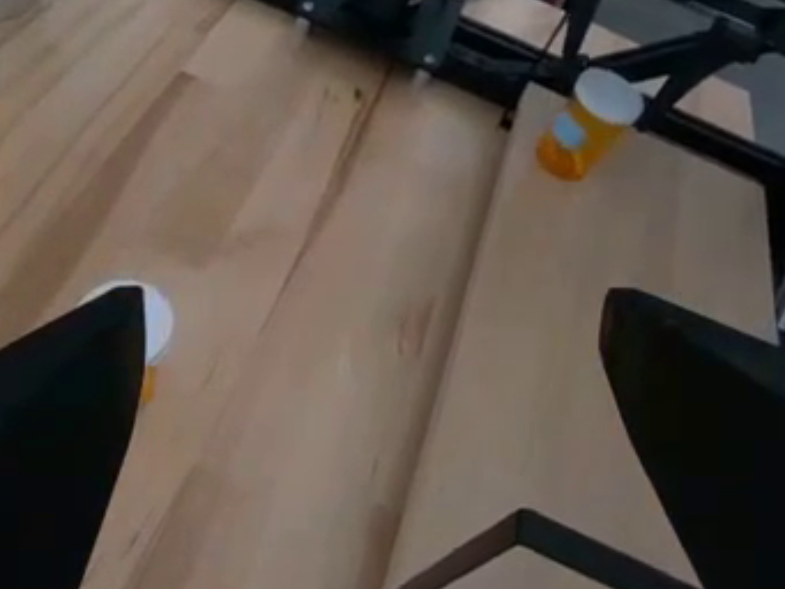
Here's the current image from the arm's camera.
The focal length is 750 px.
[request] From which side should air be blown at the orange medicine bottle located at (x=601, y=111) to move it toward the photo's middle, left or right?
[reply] Right
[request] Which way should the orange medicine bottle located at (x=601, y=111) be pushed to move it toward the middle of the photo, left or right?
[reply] Left
